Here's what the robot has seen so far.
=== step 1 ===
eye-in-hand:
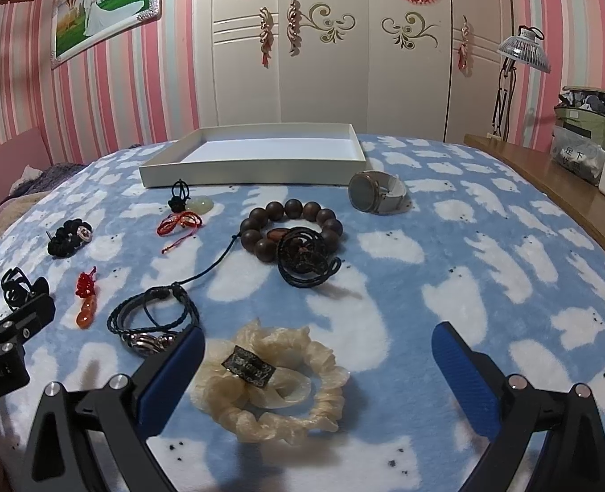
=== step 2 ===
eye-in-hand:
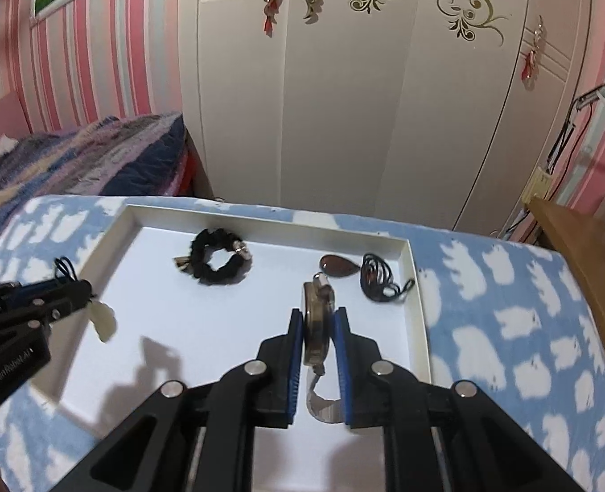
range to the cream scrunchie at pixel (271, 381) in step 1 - 12.6 cm.
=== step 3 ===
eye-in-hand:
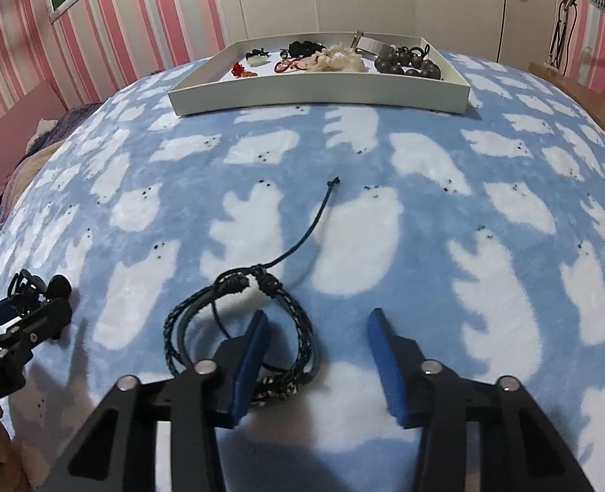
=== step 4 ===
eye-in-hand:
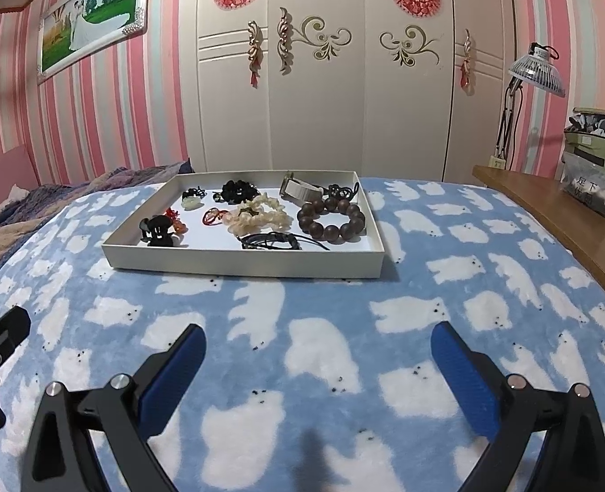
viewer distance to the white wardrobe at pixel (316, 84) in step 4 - 98.1 cm.
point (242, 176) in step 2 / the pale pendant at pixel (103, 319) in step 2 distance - 99.5 cm.
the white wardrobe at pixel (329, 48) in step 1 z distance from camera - 97.0 cm.
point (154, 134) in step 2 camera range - 98.2 cm.
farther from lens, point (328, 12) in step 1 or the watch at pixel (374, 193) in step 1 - Point (328, 12) in step 1.
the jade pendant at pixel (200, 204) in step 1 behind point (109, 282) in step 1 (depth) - 9.6 cm.
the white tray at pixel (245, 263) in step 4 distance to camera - 26.7 cm.
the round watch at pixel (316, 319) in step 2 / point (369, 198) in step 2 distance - 105.5 cm.
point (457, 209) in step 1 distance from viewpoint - 28.8 cm.
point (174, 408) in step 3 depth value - 5.9 cm.
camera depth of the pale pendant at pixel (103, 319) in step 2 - 14.5 cm.
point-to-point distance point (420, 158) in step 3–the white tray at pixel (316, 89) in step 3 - 12.5 cm.
